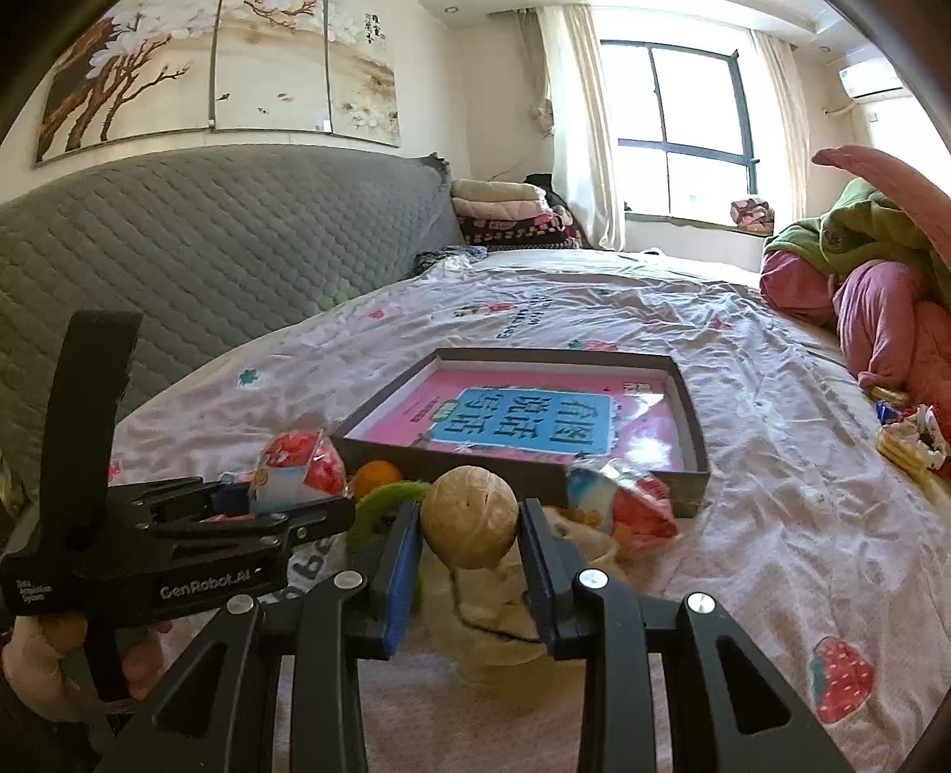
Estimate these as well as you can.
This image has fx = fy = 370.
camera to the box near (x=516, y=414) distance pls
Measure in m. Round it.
0.36 meters, roughly.
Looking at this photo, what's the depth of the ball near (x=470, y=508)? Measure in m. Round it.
0.11 meters or so.
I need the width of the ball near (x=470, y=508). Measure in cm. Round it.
I'd estimate 3 centimeters.
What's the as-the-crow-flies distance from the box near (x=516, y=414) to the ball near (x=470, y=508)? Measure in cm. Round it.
roughly 26 centimeters
